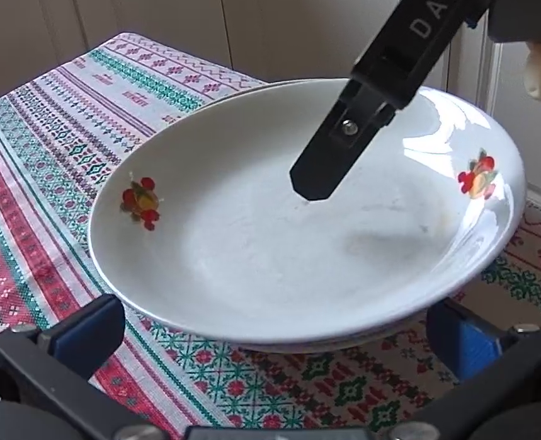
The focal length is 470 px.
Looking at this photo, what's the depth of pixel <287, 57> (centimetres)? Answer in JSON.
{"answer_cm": 105.6}

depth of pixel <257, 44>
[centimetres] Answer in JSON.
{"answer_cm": 110.4}

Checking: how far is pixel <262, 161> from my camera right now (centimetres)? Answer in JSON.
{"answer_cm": 24.0}

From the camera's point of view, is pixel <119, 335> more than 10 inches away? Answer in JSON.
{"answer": false}

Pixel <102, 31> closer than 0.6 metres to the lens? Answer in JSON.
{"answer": false}

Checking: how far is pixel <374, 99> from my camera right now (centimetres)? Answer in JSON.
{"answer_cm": 13.9}

